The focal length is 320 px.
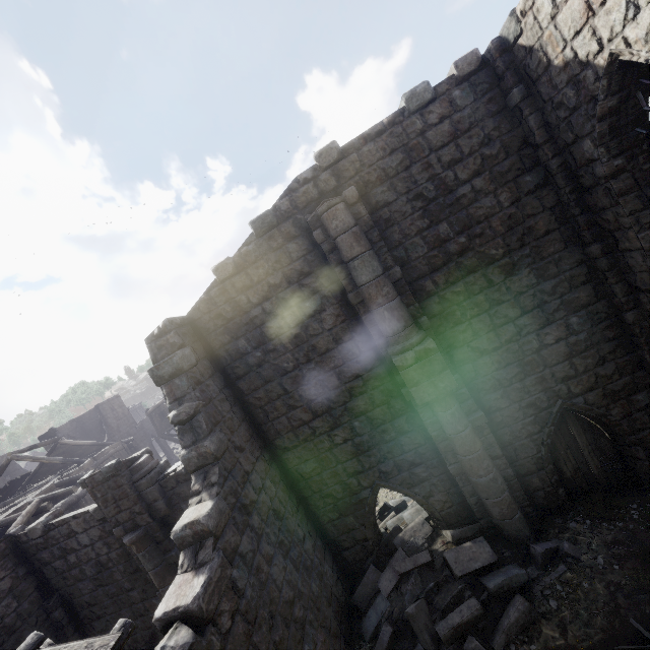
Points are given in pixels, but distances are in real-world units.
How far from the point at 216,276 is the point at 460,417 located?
685 cm

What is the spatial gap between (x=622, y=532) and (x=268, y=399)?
852 centimetres

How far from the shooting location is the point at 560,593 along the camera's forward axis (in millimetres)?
6609

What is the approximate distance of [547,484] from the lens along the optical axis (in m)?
8.20

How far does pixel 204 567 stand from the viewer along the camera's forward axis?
17.5 ft

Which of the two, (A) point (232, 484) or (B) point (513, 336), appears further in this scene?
(B) point (513, 336)

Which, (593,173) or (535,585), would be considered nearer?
(593,173)

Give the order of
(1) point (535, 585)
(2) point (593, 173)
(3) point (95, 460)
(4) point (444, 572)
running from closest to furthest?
1. (2) point (593, 173)
2. (1) point (535, 585)
3. (4) point (444, 572)
4. (3) point (95, 460)

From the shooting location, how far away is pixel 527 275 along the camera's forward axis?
747 cm

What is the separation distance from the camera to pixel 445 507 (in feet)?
28.3

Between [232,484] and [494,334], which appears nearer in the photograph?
[232,484]

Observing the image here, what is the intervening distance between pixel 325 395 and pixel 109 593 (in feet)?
32.1

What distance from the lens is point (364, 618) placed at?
315 inches

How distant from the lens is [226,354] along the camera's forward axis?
28.2 feet

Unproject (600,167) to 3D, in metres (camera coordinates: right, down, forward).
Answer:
(5.11, -2.93, 6.03)

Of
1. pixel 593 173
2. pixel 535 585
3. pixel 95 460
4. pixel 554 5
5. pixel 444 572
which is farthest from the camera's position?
pixel 95 460

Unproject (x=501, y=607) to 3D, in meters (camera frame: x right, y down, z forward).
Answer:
(3.69, 5.92, 6.80)

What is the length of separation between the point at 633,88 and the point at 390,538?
11.0 metres

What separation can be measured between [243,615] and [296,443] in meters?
3.82

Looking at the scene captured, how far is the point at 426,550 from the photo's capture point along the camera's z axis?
26.2 ft

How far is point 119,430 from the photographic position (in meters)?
37.7

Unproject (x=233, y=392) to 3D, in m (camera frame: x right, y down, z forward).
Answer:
(-2.47, 1.81, 8.73)

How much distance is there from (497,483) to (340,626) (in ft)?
16.5
